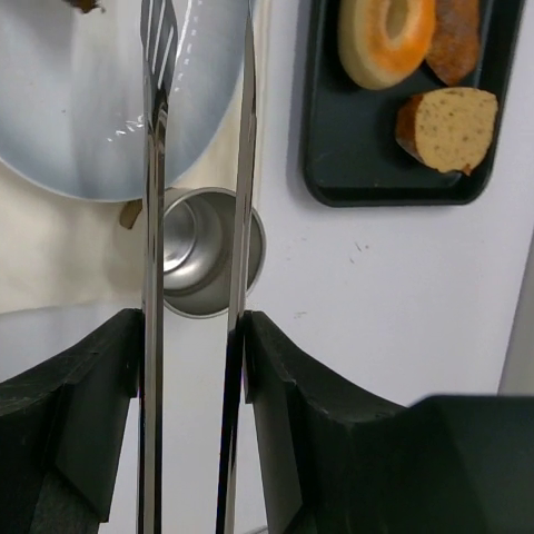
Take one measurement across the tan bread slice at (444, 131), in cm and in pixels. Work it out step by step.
True size ≈ 7.3 cm
Opposite edges: (438, 170), (451, 87)
Apparent size = √((451 − 438)² + (170 − 87)²) = 84 px
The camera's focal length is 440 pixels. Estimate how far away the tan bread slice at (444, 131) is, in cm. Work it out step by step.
Depth = focal length × true size ÷ apparent size = 440 × 7.3 ÷ 84 = 38.2 cm
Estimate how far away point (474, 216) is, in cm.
48.5
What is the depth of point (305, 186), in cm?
37.4
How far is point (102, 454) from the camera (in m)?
0.10
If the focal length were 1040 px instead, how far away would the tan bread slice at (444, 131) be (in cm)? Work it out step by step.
Depth = focal length × true size ÷ apparent size = 1040 × 7.3 ÷ 84 = 90.4 cm
